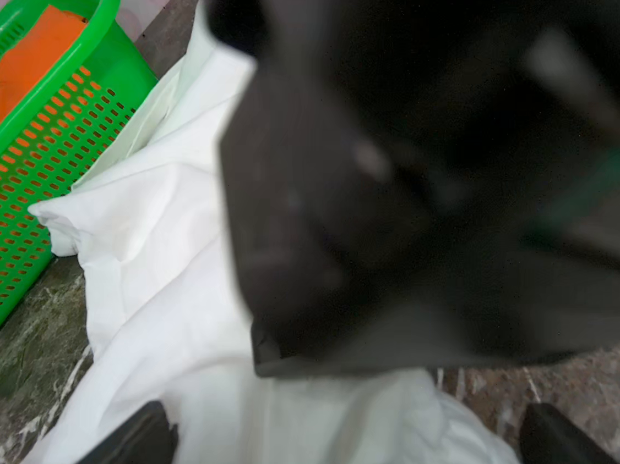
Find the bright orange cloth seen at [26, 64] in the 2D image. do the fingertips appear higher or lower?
In the 2D image, the fingertips appear lower than the bright orange cloth seen at [26, 64].
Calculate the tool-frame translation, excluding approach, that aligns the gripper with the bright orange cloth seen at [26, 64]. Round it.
Move the gripper 10 in left and 2 in up.
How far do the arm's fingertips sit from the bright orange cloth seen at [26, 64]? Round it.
Estimated at 14 in.
